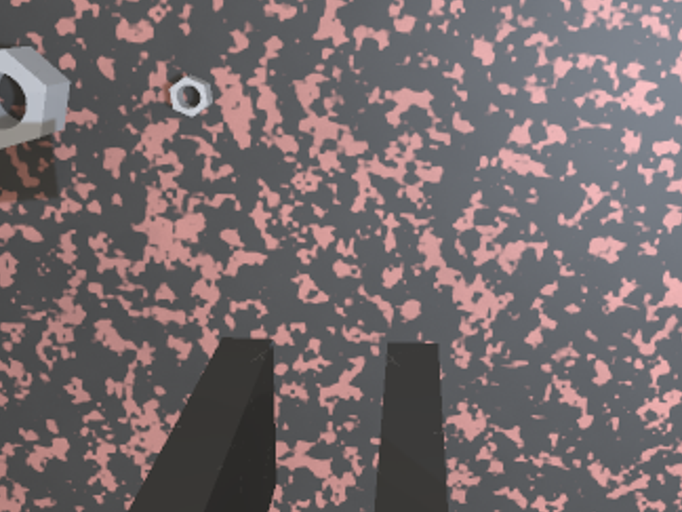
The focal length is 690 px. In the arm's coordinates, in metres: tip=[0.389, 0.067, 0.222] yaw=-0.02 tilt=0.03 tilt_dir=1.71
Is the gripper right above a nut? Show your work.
Nut: pixel (179, 100)
Where the gripper would land: (387, 151)
Error right in the picture ≈ -0.076 m
Error up in the picture ≈ 0.017 m
Picture right, in the arm's axes = (cos(yaw), sin(yaw)) = (cos(-0.02), sin(-0.02)) = (1.000, -0.020)
Picture up, in the arm's axes = (-sin(yaw), cos(yaw)) = (0.020, 1.000)
Move = error right * picture right + error up * picture up = -0.076 * (1.000, -0.020) + 0.017 * (0.020, 1.000) = (-0.076, 0.019) m
New position = tip + move = (0.389, 0.067) + (-0.076, 0.019) = (0.313, 0.086) m
Distance to move = sqrt((-0.076)^2 + 0.019^2) = 0.078 m
Lined up (within 0.02 m)? 0.078 >= 0.02, so no
